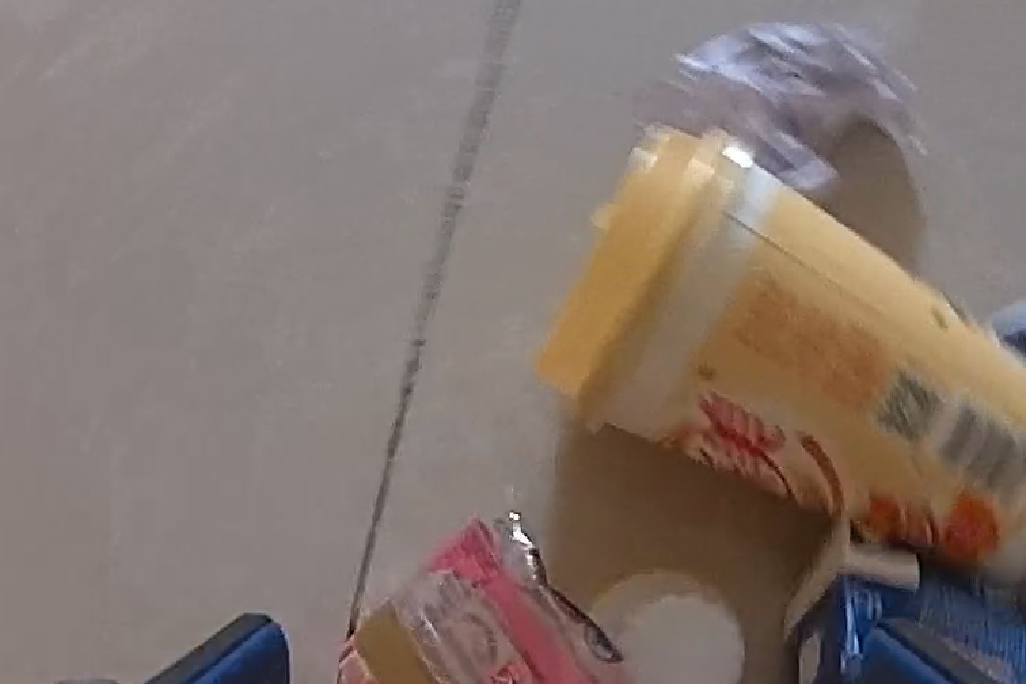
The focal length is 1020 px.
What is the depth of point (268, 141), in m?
0.299
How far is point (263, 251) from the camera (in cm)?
29.0
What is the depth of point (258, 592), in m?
0.266
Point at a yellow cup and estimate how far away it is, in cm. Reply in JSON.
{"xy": [728, 327], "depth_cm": 21.4}
